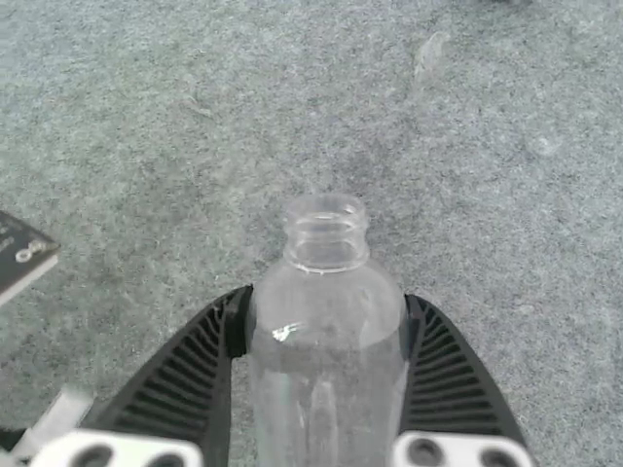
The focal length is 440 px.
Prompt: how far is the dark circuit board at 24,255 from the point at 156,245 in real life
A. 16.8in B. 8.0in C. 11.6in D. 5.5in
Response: D.

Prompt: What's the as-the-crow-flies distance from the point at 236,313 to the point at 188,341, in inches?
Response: 0.7in

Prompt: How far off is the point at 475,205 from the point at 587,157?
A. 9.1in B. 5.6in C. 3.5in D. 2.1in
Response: C.

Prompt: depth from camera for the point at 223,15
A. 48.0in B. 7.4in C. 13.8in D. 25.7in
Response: C.

